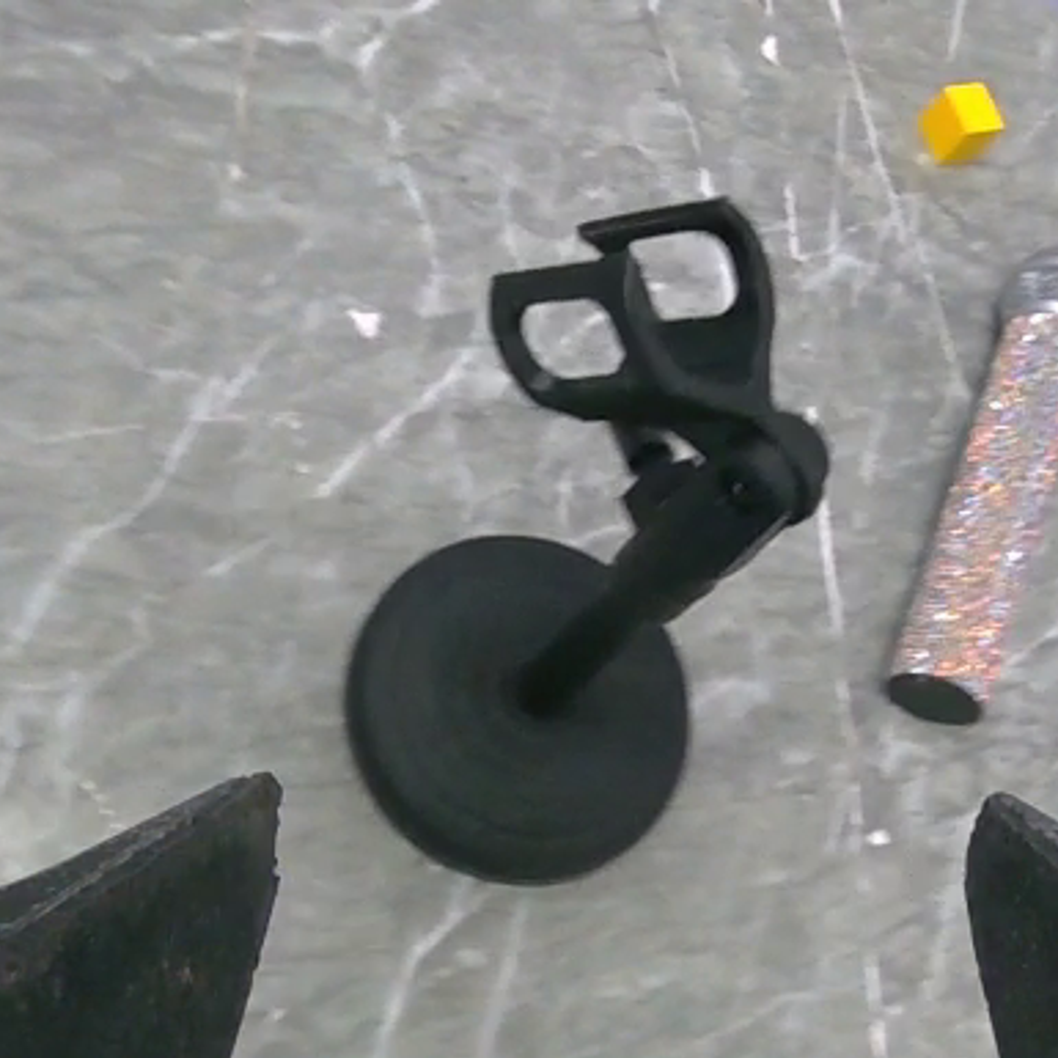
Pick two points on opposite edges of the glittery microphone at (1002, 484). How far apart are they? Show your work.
Physical span ≈ 3.6 cm
Opposite edges: (957, 469), (1046, 499)
Span in pixels = √((1046 - 957)² + (499 - 469)²) = 94 px
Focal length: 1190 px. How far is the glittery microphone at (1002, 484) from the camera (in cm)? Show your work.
Distance from the camera = focal length · physical span / span in pixels = 1190 · 3.6 / 94 = 45.6 cm
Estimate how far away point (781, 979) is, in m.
0.41
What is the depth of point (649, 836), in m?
0.40
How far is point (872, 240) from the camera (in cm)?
52.8
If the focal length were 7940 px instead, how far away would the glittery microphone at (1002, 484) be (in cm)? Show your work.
Distance from the camera = focal length · physical span / span in pixels = 7940 · 3.6 / 94 = 304.1 cm
